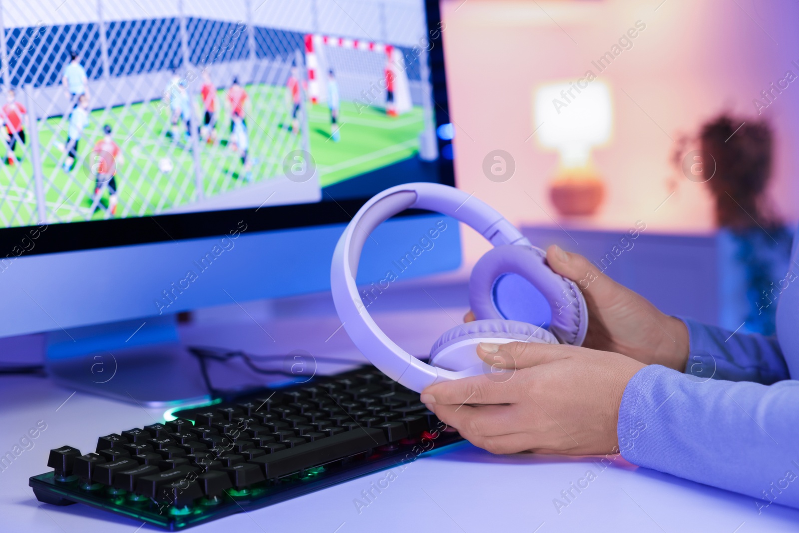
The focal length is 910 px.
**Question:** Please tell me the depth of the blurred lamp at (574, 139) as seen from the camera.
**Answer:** 2640 mm.

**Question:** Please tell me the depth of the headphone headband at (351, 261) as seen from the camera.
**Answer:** 630 mm.

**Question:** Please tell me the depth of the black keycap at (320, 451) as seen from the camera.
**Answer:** 572 mm.

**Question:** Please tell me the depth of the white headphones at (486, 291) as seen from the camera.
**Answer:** 711 mm.

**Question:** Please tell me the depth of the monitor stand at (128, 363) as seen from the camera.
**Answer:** 879 mm.

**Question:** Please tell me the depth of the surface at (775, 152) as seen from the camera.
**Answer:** 2098 mm.

